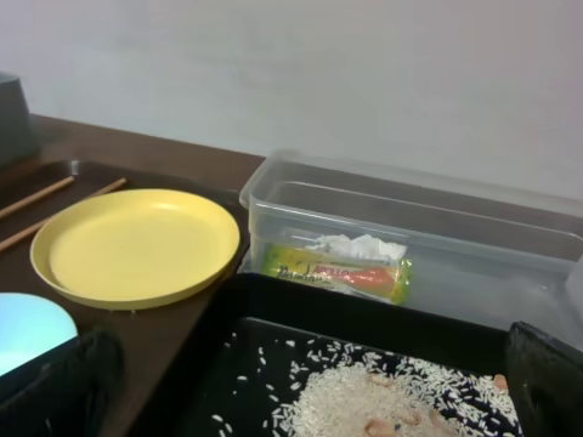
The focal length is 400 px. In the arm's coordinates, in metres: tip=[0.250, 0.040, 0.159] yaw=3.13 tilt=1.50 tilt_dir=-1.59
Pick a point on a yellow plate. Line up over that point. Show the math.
Yellow plate: at (136, 248)
Where the gripper would land: below the image
Offset right in the image ≈ -0.151 m
Offset up in the image ≈ 0.257 m
Image right, in the arm's axes = (cos(yaw), sin(yaw)) = (cos(3.13), sin(3.13)) = (-1.000, 0.012)
Image up, in the arm's axes = (-sin(yaw), cos(yaw)) = (-0.012, -1.000)
Move = offset right × image right + offset up × image up = -0.151 × (-1.000, 0.012) + 0.257 × (-0.012, -1.000) = (0.148, -0.259) m
New position = tip + move = (0.250, 0.040) + (0.148, -0.259) = (0.398, -0.219) m
Distance to move = √(0.148² + (-0.259)²) = 0.298 m
Lined up before the move (within 0.02 m)? 0.298 ≥ 0.02, so no
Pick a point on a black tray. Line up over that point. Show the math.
Black tray: at (265, 308)
Where the gripper would land: below the image
Offset right in the image ≈ -0.018 m
Offset up in the image ≈ 0.180 m
Image right, in the arm's axes = (cos(yaw), sin(yaw)) = (cos(3.13), sin(3.13)) = (-1.000, 0.012)
Image up, in the arm's axes = (-sin(yaw), cos(yaw)) = (-0.012, -1.000)
Move = offset right × image right + offset up × image up = -0.018 × (-1.000, 0.012) + 0.180 × (-0.012, -1.000) = (0.016, -0.180) m
New position = tip + move = (0.250, 0.040) + (0.016, -0.180) = (0.266, -0.140) m
Distance to move = √(0.016² + (-0.180)²) = 0.181 m
Lined up before the move (within 0.02 m)? 0.181 ≥ 0.02, so no
